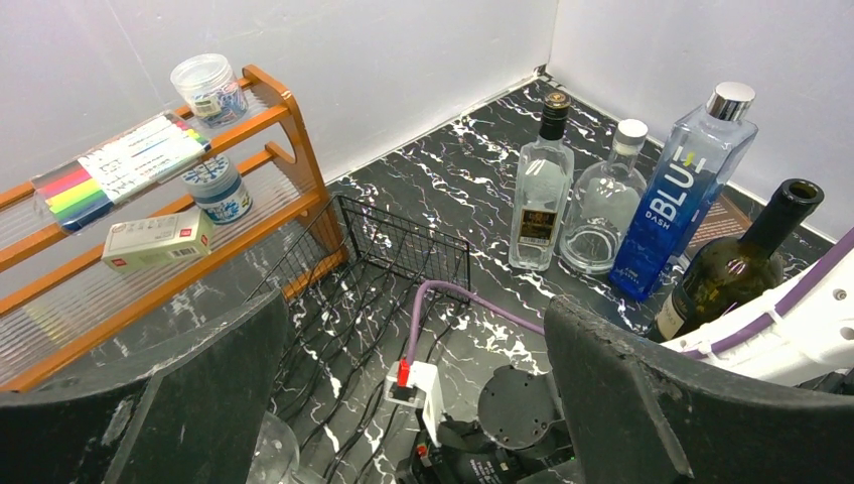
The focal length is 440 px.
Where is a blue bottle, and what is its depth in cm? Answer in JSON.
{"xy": [675, 202], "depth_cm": 47.8}
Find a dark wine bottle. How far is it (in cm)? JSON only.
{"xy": [740, 267], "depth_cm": 39.9}
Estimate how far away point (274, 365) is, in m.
0.138
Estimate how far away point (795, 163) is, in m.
0.680
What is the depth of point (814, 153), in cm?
65.2
